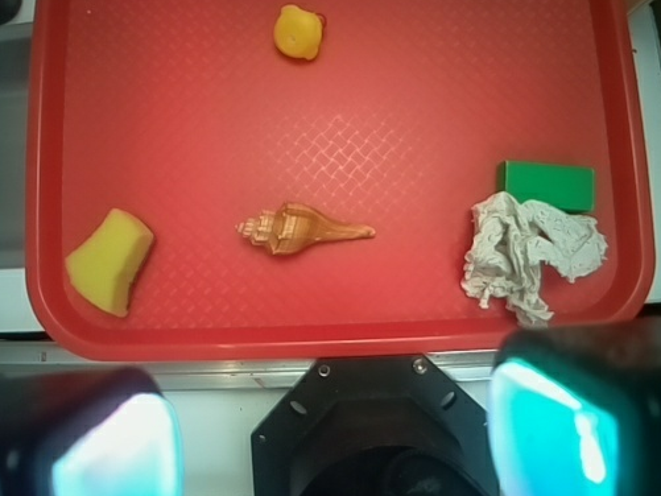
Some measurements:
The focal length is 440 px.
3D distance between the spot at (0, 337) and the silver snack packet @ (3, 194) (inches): Not visible
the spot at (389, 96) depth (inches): 11.7
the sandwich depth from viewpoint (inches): Not visible
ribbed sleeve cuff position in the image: Ribbed sleeve cuff not found
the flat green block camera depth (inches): 11.0
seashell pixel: (296, 231)
